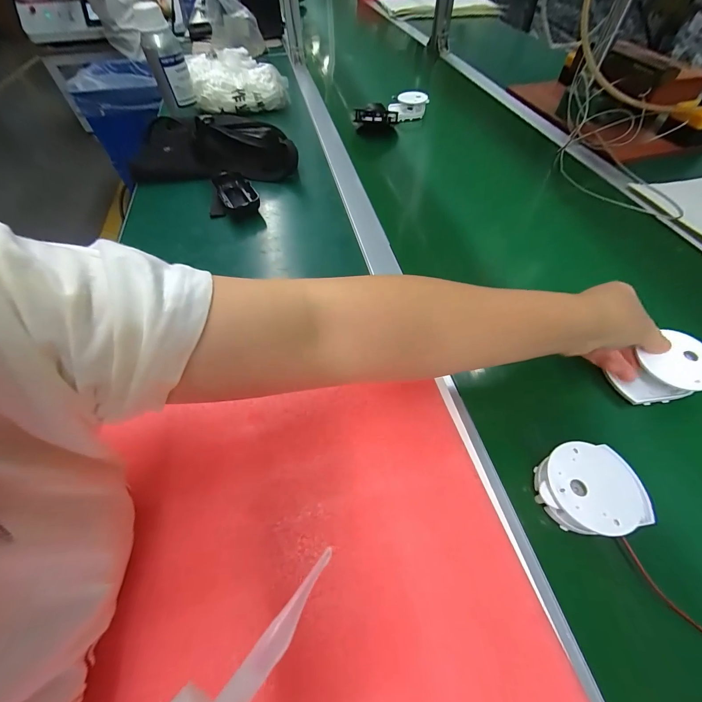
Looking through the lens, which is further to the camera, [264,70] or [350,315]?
[264,70]

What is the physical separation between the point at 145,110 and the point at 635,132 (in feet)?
5.861

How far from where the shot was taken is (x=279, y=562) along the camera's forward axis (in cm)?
22.8

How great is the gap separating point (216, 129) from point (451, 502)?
2.193 feet

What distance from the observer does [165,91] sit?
703 mm

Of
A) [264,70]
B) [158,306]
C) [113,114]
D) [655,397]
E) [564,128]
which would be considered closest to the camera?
[158,306]

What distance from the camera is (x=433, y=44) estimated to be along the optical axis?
101.3cm

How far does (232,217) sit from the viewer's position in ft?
1.679

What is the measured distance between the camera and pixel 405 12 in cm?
124.7

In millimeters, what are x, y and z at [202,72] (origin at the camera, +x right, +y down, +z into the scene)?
(-358, -673, 756)

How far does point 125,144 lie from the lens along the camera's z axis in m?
1.444

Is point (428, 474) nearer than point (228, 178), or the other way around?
point (428, 474)

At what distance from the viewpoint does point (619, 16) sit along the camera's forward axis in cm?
52.5

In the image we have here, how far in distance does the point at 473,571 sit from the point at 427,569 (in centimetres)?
3.0

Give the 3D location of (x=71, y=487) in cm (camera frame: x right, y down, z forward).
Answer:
(-15.7, 7.7, 18.0)

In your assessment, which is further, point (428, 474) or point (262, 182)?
point (262, 182)

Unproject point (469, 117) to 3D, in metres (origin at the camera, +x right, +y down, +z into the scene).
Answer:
(0.261, -0.513, 0.685)

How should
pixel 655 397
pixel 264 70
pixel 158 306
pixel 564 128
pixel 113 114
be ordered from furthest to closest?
1. pixel 113 114
2. pixel 264 70
3. pixel 564 128
4. pixel 655 397
5. pixel 158 306

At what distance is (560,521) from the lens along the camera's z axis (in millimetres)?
242

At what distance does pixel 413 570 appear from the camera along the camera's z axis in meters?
0.220

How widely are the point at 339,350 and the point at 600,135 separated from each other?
0.717m

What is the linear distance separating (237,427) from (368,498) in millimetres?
132

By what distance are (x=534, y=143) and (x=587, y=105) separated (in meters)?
0.098
